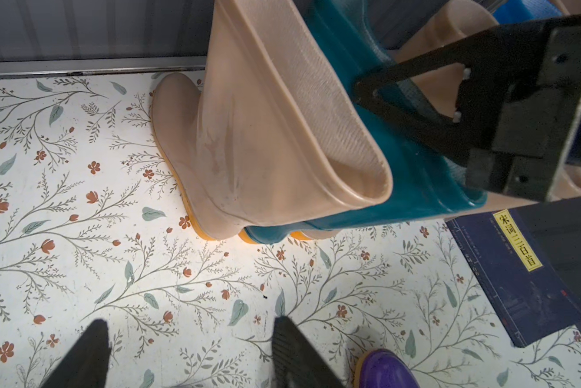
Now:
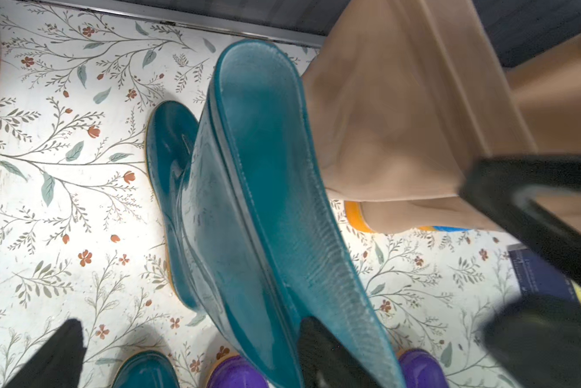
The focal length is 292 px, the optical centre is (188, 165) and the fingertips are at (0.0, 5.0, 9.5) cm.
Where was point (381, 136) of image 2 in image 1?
[259, 162]
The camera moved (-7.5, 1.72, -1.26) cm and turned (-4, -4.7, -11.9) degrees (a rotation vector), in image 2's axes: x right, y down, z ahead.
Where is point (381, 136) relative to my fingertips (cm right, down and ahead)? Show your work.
Same point in image 1: (259, 162)
Lens distortion: small
Corrected for the turn = (259, 162) rotated by (4, 4.7, 11.9) degrees = (286, 159)
Shift in x = 286 - 381 = -95 px
Pixels from centre = 286 - 188 = 98 px
Depth = (focal length * move right - pixels from centre * move ahead) / shift = (292 * (-7.5) - 98 * (-1.26)) / (-95) = (-2190 - (-123.48)) / (-95) = -2066.52 / (-95) = 21.8 cm
Right of the camera ≈ 14.4 cm
Down from the camera ≈ -2.0 cm
From the fingertips = (right, down, depth) - fingertips = (14.4, -2.0, 21.8) - (0.0, 5.0, 9.5) = (14.4, -7.0, 12.3) cm
Would the fingertips close on that exact spot? no
